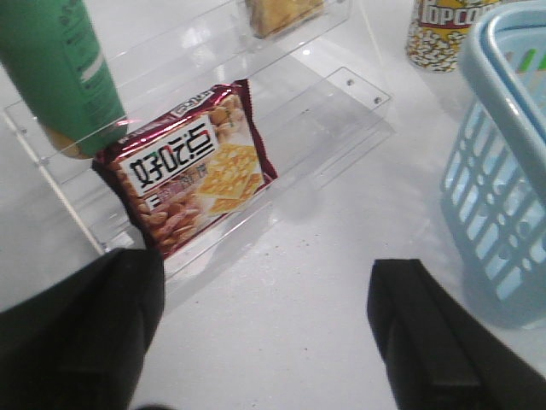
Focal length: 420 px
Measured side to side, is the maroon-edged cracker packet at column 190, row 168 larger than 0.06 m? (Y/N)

Y

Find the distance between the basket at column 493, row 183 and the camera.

0.323 m

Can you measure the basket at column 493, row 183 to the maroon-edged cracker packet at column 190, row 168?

0.242 m

